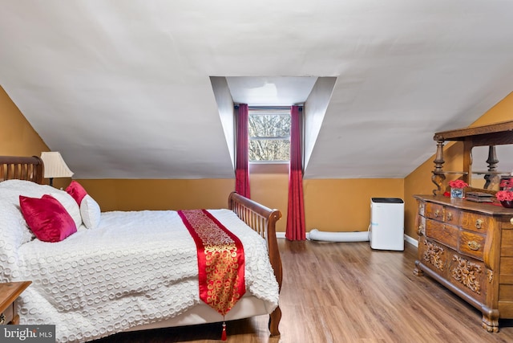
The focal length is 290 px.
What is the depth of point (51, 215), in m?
1.861
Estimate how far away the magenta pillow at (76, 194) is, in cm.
253.9
